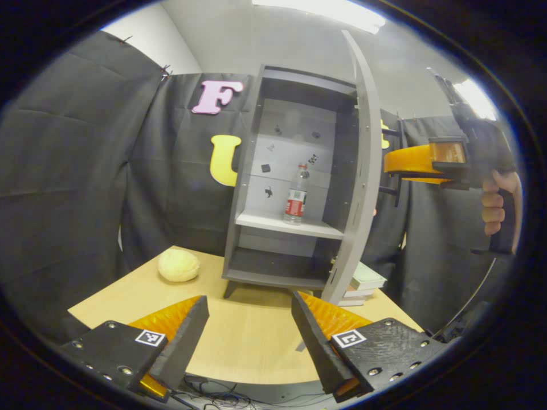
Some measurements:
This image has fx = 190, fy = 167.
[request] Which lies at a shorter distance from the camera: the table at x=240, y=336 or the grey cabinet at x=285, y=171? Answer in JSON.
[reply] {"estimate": "table"}
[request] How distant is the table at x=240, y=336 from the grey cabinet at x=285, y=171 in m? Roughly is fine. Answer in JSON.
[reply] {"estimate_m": 0.77}
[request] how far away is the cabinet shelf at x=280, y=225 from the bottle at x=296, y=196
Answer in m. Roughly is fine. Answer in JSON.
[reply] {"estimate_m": 0.13}
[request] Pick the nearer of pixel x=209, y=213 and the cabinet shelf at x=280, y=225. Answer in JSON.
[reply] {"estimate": "cabinet shelf at x=280, y=225"}
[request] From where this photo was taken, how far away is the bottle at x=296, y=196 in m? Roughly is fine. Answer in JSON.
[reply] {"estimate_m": 0.62}
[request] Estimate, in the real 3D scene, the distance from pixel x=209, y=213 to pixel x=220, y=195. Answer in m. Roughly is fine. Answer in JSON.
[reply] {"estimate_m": 0.13}
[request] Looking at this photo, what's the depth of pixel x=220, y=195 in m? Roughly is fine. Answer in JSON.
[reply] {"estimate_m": 0.93}
